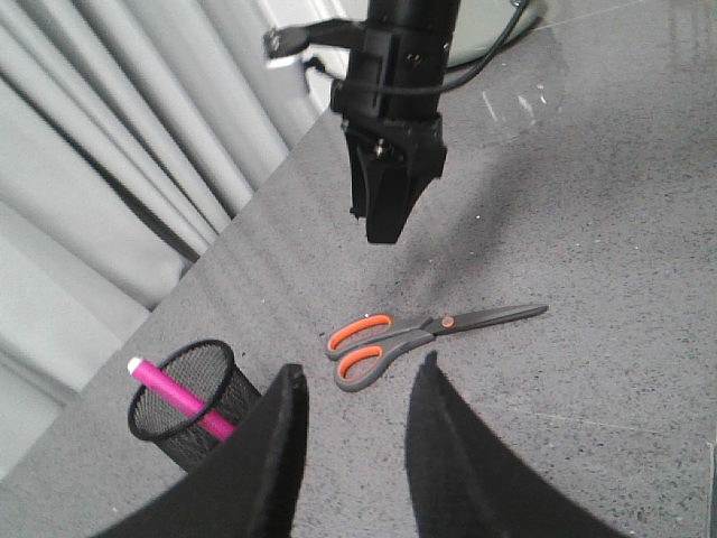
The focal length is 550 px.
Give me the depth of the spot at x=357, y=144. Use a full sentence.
Seen from the camera, the spot at x=357, y=144 lies at a depth of 14.6in.

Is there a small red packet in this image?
no

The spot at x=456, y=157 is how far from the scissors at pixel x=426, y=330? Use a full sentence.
The scissors at pixel x=426, y=330 and the spot at x=456, y=157 are 10.9in apart.

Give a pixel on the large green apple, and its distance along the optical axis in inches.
This photo doesn't show any large green apple.

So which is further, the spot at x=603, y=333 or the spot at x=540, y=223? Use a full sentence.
Depth comparison of the spot at x=603, y=333 and the spot at x=540, y=223: the farther is the spot at x=540, y=223.

